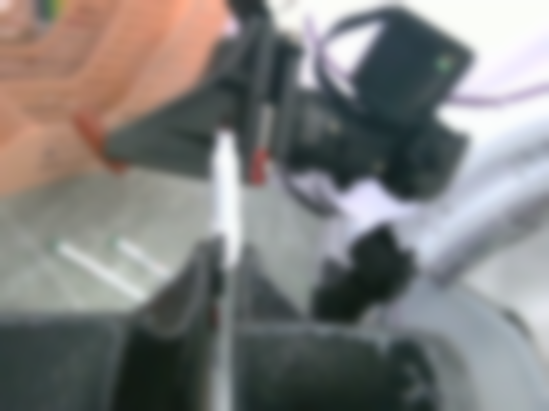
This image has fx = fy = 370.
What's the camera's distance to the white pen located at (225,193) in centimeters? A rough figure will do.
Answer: 11 cm
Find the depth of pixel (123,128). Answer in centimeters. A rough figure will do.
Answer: 20 cm
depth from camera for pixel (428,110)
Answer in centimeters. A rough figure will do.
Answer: 27 cm
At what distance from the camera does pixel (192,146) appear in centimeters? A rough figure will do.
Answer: 22 cm
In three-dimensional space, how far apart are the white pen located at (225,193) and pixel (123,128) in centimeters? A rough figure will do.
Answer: 12 cm
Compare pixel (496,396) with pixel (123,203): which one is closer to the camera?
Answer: pixel (123,203)
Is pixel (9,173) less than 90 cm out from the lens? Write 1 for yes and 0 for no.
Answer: 1
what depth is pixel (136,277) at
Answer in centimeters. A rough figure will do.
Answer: 41 cm
